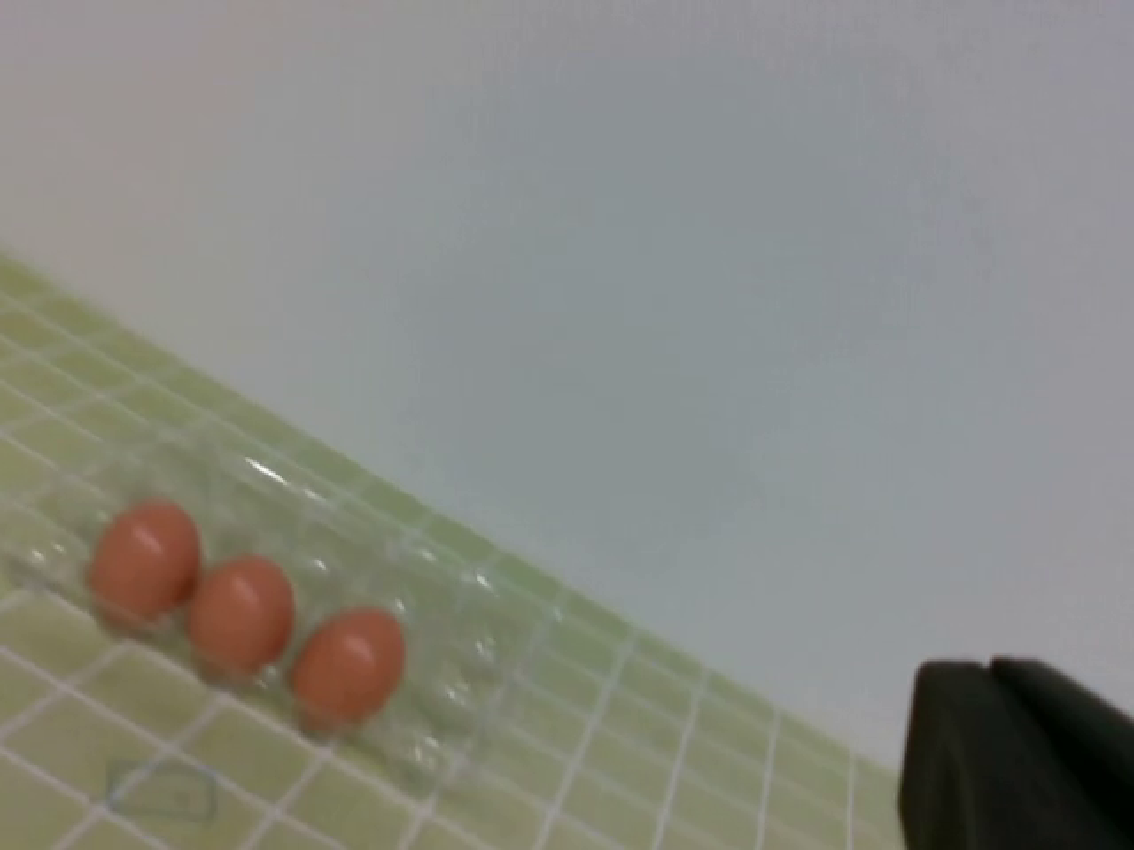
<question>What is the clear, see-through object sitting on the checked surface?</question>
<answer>A clear plastic egg carton</answer>
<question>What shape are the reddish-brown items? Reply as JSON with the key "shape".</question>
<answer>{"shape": "oval"}</answer>
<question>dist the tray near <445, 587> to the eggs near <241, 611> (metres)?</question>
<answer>About 0.168 m.</answer>
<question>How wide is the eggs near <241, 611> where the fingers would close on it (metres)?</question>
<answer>About 0.045 m.</answer>
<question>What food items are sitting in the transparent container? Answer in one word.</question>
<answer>Eggs</answer>
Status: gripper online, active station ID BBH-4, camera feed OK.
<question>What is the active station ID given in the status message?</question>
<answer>BBH-4</answer>
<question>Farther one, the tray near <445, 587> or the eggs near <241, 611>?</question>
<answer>The tray.</answer>
